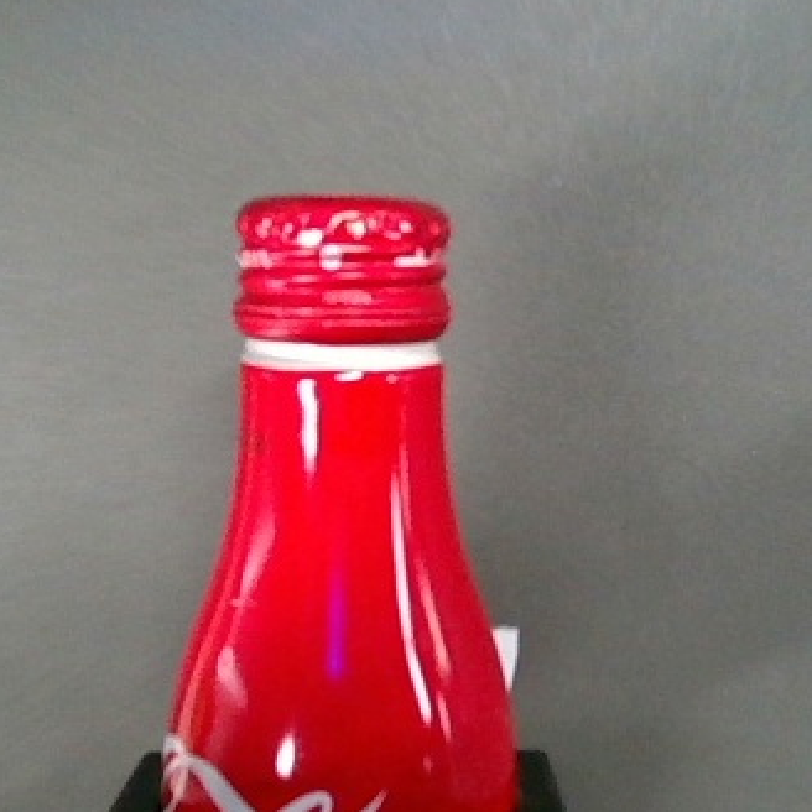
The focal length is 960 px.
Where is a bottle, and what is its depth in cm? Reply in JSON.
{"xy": [340, 741], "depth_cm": 11.9}
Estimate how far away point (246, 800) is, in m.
0.121
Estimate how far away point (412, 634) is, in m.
0.121
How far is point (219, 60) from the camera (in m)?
0.181
